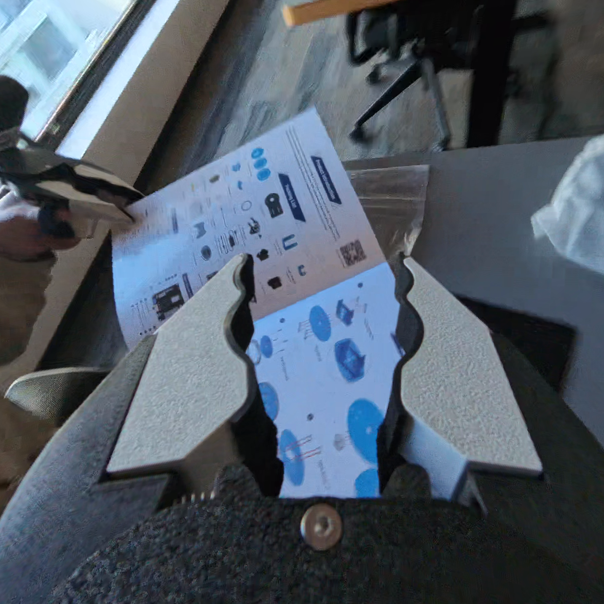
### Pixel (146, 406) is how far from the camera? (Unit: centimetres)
Its depth is about 7.5 cm.

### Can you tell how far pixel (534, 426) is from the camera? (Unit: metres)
It's about 0.065 m away.

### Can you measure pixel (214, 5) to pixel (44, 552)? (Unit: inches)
~120.3 in

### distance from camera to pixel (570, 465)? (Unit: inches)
2.3 in, roughly.

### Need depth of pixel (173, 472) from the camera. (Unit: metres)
That's 0.064 m.

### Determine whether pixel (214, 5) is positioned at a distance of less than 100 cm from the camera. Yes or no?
No

